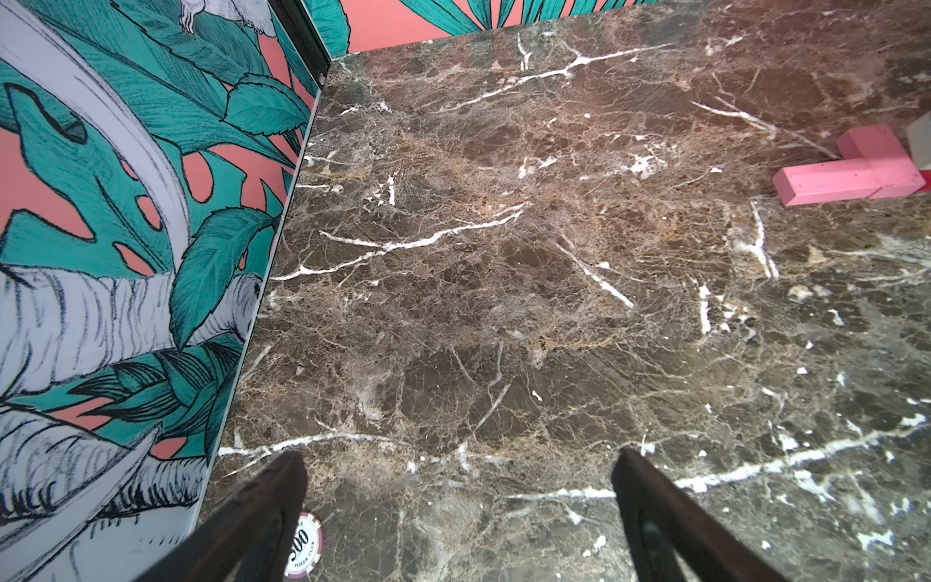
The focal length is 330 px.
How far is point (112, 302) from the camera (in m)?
0.26
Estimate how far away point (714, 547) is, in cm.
6.1
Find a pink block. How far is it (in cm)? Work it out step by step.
Pixel: (832, 180)
Edge pixels: (824, 162), (829, 201)
Size in pixels = √((829 − 824)² + (201 − 162)²) = 39 px
Actual size ≈ 3.2 cm
Distance from the camera = focal length × actual size ÷ size in pixels = 330 × 3.2 ÷ 39 = 27.1 cm
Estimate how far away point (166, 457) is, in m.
0.30
